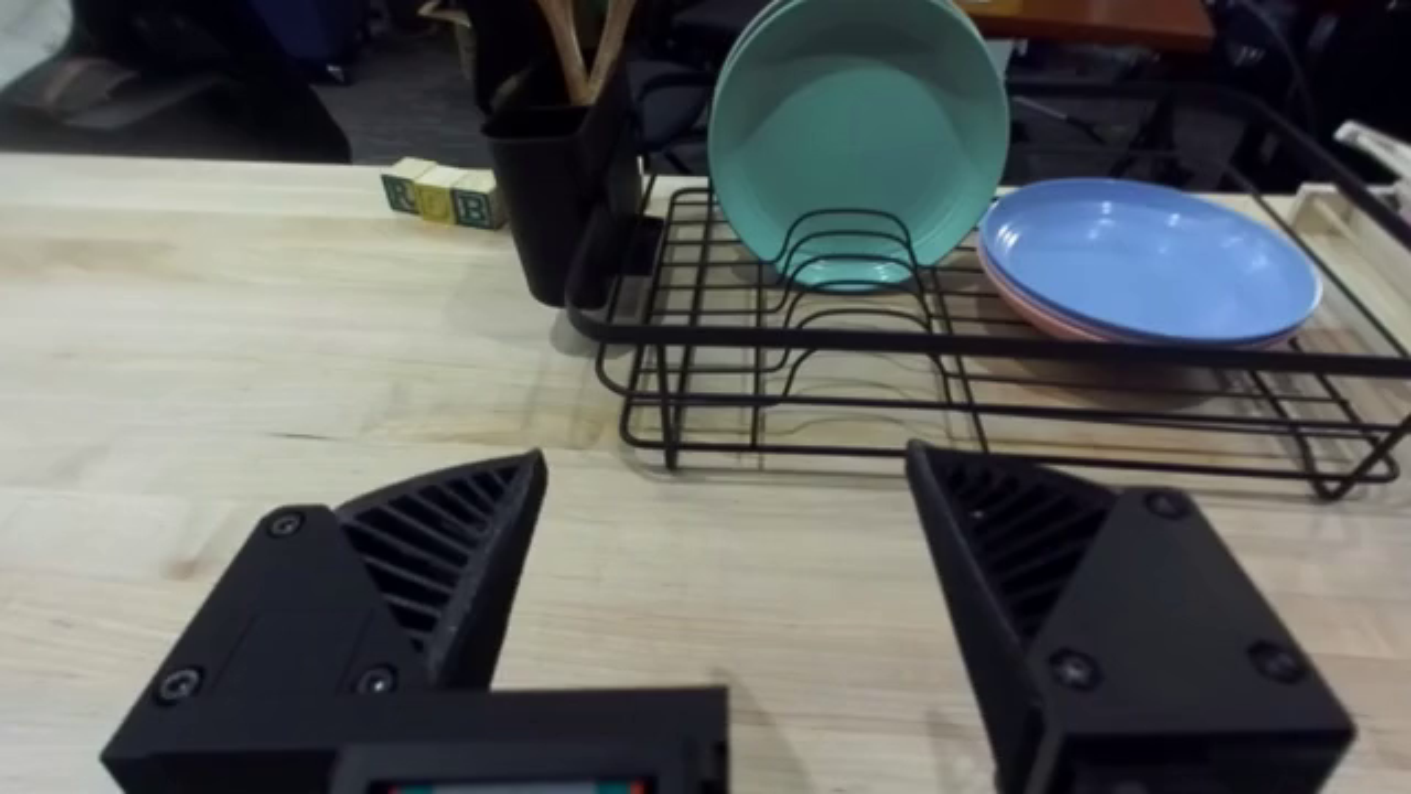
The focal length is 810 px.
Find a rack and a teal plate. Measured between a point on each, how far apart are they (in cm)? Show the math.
Rack: pixel (757, 367), depth ~ 45.5 cm
Teal plate: pixel (860, 117), depth ~ 48.7 cm
Offset across the image ~ 16.4 cm
Depth offset = 48.7 - 45.5 = 3.2 cm
Distance = sqrt(offset across the image**2 + depth offset**2) = sqrt(16.4**2 + 3.2**2) = 16.7 cm
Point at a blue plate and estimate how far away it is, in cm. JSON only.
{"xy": [1149, 263], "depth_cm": 48.8}
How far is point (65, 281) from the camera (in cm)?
52.9
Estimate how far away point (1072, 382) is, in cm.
45.2
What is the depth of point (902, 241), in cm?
50.2
